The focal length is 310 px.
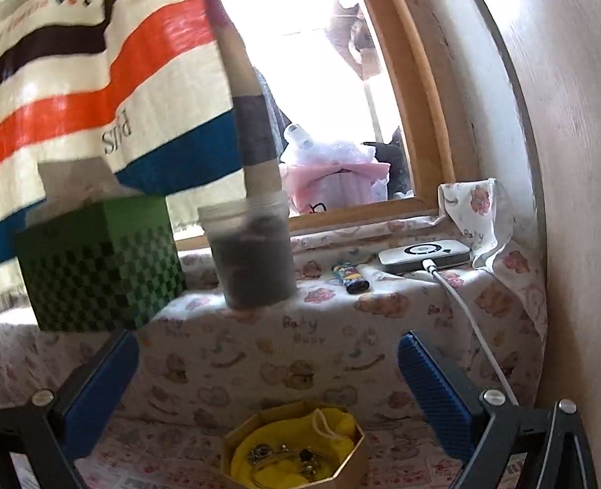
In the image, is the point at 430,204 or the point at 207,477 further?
the point at 430,204

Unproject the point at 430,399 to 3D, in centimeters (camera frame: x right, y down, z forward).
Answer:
(4.1, 4.7, 8.0)

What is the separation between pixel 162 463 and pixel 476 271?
36.7cm

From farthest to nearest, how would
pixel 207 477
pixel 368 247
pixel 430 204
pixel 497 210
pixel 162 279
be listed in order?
pixel 430 204 > pixel 368 247 > pixel 162 279 > pixel 497 210 > pixel 207 477

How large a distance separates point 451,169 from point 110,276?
410 millimetres

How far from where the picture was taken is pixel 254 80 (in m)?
0.248

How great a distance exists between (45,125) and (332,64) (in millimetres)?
1227

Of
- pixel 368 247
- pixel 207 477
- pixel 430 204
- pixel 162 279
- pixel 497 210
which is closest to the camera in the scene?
pixel 207 477

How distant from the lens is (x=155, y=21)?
231 millimetres

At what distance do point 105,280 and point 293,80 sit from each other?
122.9 cm

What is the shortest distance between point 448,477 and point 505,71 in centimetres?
38.9

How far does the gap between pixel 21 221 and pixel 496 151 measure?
61.2 cm

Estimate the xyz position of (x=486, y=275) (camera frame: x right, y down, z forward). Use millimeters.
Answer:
(175, 28, 249)

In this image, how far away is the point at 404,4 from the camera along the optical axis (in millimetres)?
323

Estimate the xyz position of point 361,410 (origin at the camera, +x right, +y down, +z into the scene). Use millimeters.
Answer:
(67, 170, 282)

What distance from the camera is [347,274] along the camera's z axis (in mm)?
308

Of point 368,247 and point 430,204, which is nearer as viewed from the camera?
point 368,247

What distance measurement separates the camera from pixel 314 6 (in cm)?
97.1

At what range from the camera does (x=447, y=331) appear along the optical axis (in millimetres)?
258

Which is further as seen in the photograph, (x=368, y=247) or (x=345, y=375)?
(x=368, y=247)

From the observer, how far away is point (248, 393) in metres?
0.286

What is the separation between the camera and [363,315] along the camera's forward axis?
258 millimetres

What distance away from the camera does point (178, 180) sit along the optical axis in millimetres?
341
